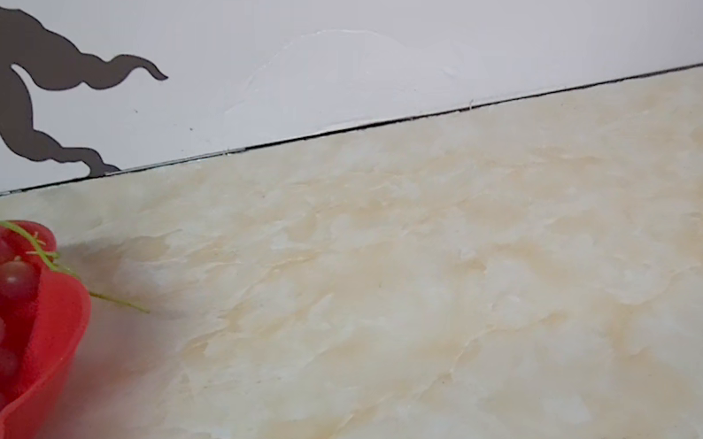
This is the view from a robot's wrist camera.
The distance between the lens and point (677, 315) is 25.2 centimeters.
Seen from the camera, point (91, 212) lies at a depth of 45.6 centimeters.
Weighing point (696, 353) against point (264, 173) for camera distance, the nearer is point (696, 353).
The nearer to the camera, of point (352, 154) and point (97, 101), is point (352, 154).
The camera's distance to point (408, 51) comes out to 49.1 centimeters.
